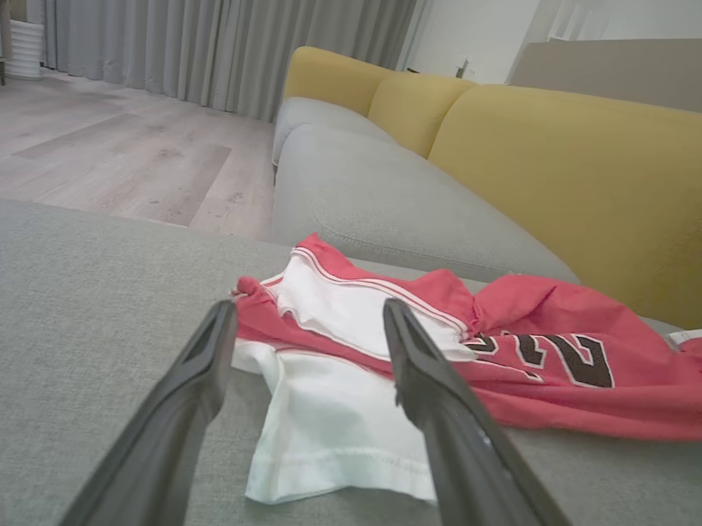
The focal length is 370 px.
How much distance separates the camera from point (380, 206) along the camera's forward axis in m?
0.687

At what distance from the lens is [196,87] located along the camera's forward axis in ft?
10.469

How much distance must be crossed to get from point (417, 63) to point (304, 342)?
3143mm

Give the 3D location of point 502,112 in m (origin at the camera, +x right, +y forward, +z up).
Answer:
(0.471, 1.228, 0.471)

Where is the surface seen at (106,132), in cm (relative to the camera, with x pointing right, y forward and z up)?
(-125.5, 178.5, 67.9)

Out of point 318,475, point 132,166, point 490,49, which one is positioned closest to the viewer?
point 318,475

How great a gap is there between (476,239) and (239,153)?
1789 mm

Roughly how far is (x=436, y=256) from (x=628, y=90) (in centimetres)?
103.2

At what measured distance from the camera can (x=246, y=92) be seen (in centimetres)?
328.8

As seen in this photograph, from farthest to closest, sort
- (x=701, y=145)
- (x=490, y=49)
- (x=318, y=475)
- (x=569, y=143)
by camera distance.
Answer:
(x=490, y=49)
(x=569, y=143)
(x=701, y=145)
(x=318, y=475)

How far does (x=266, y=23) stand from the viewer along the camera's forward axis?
3.095m

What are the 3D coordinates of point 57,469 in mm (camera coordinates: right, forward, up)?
(-120, 132, -85)

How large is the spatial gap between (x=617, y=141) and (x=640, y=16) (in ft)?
3.687

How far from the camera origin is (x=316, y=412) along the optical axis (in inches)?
7.29

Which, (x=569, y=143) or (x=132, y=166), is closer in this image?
(x=569, y=143)

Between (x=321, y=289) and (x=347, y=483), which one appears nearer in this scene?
(x=347, y=483)

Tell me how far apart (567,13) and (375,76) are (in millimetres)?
1213

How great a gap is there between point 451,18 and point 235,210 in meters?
2.072

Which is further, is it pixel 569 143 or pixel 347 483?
pixel 569 143

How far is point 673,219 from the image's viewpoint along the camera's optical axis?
2.227ft

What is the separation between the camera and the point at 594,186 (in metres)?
0.837

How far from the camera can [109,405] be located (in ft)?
0.536

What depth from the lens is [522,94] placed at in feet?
3.984
